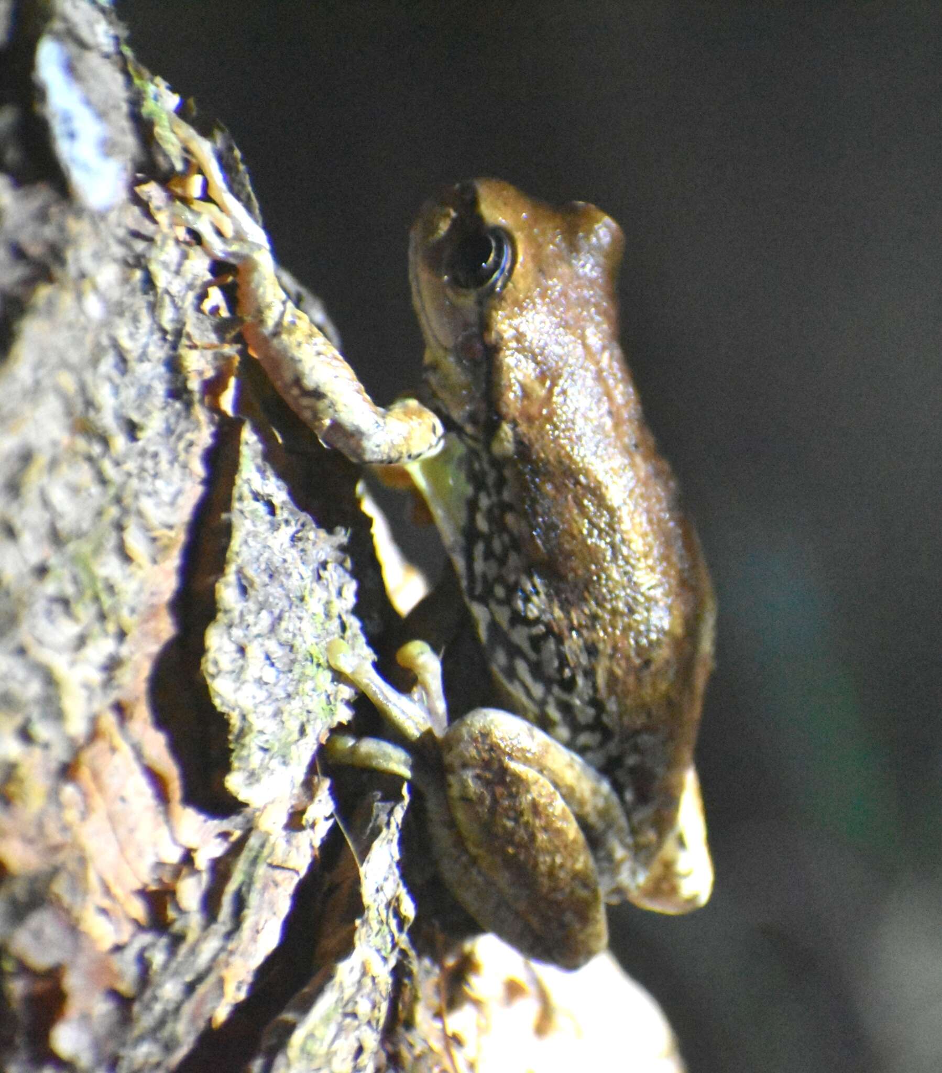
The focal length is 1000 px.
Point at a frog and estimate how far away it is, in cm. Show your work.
Position in the image: (522, 561)
Endpoints: (425, 207), (605, 941)
Size in the image = √((605 − 425)² + (941 − 207)²) = 756 px
Physical size ≈ 3.8 cm
Distance from the camera = focal length × physical size ÷ size in the image = 1000 × 3.8 ÷ 756 = 5.0 cm
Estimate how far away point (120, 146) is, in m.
0.035
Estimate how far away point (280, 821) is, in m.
0.040
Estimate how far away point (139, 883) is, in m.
0.035
